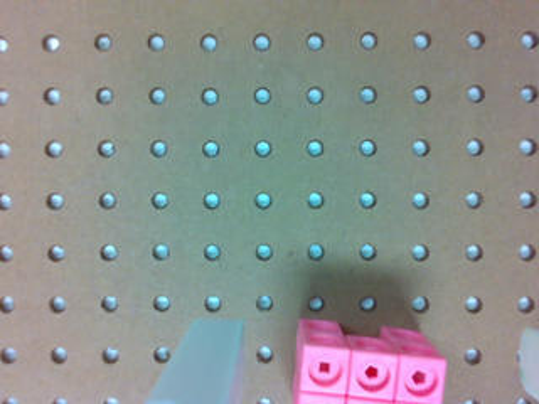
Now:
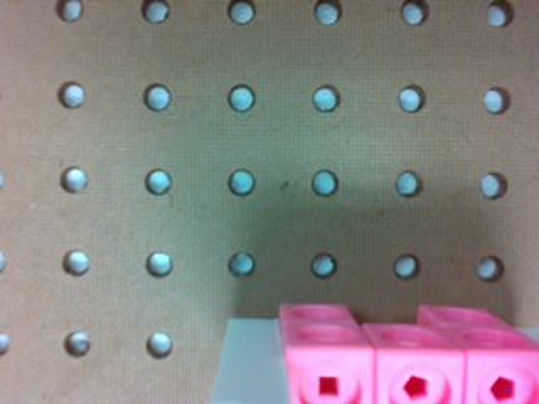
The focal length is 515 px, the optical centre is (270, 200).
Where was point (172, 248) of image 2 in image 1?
[221, 293]
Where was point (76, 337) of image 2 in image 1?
[161, 350]
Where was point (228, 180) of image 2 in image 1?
[255, 251]
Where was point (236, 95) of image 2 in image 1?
[260, 197]
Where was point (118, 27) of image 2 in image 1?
[188, 160]
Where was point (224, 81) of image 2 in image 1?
[252, 190]
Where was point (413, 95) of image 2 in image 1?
[369, 197]
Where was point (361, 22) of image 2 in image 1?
[335, 155]
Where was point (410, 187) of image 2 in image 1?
[369, 253]
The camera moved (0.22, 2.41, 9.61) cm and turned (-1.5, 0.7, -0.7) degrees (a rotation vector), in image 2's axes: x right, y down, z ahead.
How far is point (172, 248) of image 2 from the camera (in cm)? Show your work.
Same point in image 1: (221, 293)
Lens distortion: small
Without the rotation = (221, 293) rotated by (1.5, -0.7, 0.7) degrees = (214, 279)
Shift in x = 214 - 172 = 42 px
Pixels from centre = 214 - 270 = -56 px
Depth = (focal length · move right - pixels from centre · move ahead) / shift = (515 · 0.22 - (-56) · 9.61) / 42 = (113.3 - (-538.16)) / 42 = 651.46 / 42 = 15.5 cm
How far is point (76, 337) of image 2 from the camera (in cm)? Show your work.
Same point in image 1: (161, 350)
Lens distortion: small
Without the rotation = (161, 350) rotated by (1.5, -0.7, 0.7) degrees = (153, 334)
Shift in x = 153 - 76 = 77 px
Pixels from centre = 153 - 270 = -117 px
Depth = (focal length · move right - pixels from centre · move ahead) / shift = (515 · 0.22 - (-117) · 9.61) / 77 = (113.3 - (-1124.37)) / 77 = 1237.67 / 77 = 16.1 cm
